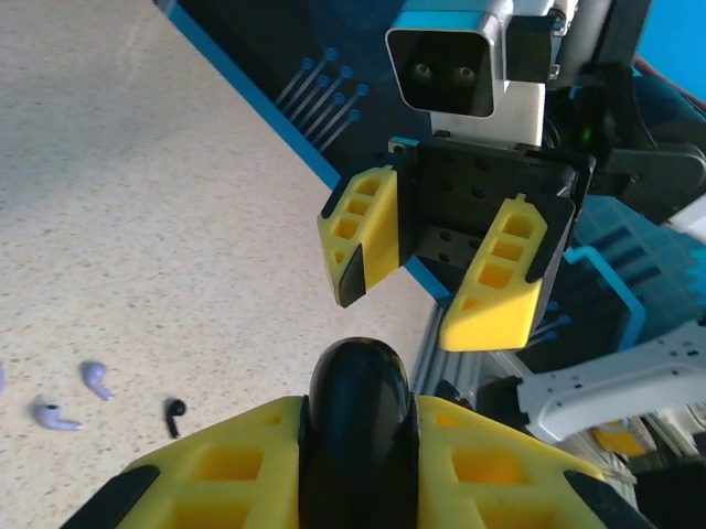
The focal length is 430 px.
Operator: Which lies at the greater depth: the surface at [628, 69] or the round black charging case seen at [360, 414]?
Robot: surface at [628, 69]
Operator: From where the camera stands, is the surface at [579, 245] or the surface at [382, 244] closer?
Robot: surface at [382, 244]
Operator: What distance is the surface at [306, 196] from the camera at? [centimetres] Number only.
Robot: 66.5
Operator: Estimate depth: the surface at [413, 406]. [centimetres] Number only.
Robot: 8.2
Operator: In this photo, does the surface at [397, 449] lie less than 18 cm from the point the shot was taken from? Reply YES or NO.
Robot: YES
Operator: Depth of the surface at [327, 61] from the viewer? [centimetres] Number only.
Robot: 68.1
